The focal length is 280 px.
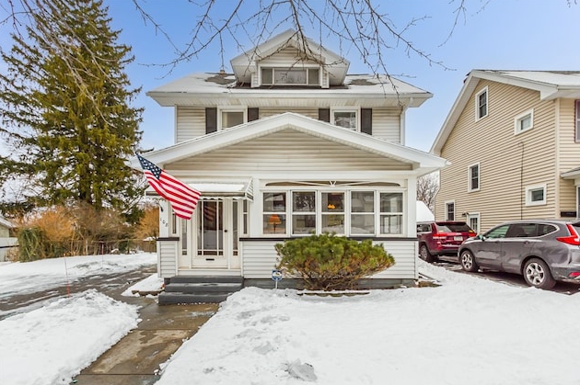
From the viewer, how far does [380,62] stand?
304cm

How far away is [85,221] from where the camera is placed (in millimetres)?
12715

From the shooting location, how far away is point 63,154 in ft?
44.9

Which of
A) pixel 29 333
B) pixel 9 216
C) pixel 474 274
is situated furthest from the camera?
pixel 9 216

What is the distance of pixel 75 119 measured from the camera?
13528 millimetres

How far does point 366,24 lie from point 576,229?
6.87 meters

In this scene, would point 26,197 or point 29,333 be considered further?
point 26,197

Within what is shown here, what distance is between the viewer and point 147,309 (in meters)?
5.88

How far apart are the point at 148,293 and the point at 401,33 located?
7.31 meters

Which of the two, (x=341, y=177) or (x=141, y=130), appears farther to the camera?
(x=141, y=130)

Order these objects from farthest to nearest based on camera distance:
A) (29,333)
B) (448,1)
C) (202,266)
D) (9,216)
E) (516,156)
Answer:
1. (9,216)
2. (516,156)
3. (202,266)
4. (29,333)
5. (448,1)

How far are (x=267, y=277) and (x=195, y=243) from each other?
2029 millimetres

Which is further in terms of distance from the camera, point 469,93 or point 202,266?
point 469,93

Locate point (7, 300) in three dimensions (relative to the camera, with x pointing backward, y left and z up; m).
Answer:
(-6.58, 6.54, -2.52)

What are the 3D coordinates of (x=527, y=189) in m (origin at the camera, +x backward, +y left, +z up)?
(-11.03, -9.32, 0.11)

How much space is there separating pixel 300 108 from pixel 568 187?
31.4 ft

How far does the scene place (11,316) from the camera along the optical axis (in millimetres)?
5410

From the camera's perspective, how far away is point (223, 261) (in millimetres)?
7192

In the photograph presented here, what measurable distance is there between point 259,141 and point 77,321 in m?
5.15

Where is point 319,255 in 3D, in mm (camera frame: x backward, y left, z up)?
(-5900, -608, -1330)

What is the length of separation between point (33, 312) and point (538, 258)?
34.6ft

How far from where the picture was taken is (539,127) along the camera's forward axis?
34.8 feet

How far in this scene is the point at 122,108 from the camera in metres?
15.1
